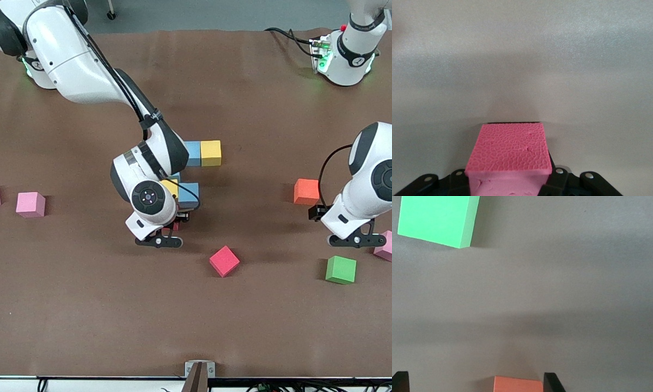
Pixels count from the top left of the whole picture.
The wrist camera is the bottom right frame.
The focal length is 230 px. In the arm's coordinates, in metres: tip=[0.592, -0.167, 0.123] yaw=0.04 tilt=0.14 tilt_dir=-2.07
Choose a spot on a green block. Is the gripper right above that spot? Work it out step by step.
Green block: pixel (437, 205)
Spot straight below the gripper: (489, 326)
Gap right in the image ≈ -0.039 m
Gap up in the image ≈ 0.135 m
Image right, in the arm's axes = (cos(yaw), sin(yaw)) = (cos(0.04), sin(0.04)) = (0.999, 0.040)
Image up, in the arm's axes = (-sin(yaw), cos(yaw)) = (-0.040, 0.999)
Move = gap right · image right + gap up · image up = -0.039 · (0.999, 0.040) + 0.135 · (-0.040, 0.999) = (-0.044, 0.133) m
New position = tip + move = (0.592, -0.167) + (-0.044, 0.133) = (0.548, -0.034) m
Length of the move = √((-0.044)² + 0.133²) = 0.140 m
Lined up (within 0.02 m)? 0.140 ≥ 0.02, so no
